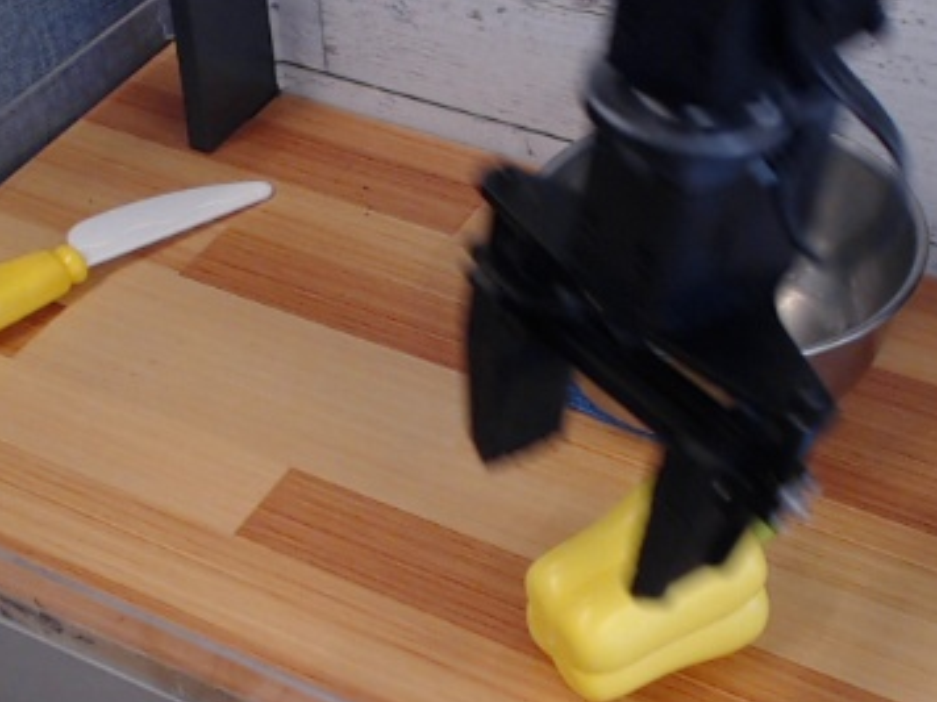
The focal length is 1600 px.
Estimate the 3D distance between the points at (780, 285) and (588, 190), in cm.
4.9
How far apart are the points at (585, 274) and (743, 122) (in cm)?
5.0
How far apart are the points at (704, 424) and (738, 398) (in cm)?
0.9
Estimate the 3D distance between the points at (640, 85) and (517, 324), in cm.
7.5
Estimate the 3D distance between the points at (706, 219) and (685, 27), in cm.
4.1
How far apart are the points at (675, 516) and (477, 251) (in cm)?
8.4
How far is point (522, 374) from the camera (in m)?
0.378
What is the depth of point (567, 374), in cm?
39.0
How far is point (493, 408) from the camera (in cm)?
37.9
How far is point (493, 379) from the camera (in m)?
0.372
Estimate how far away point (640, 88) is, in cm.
30.2
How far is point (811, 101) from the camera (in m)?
0.315
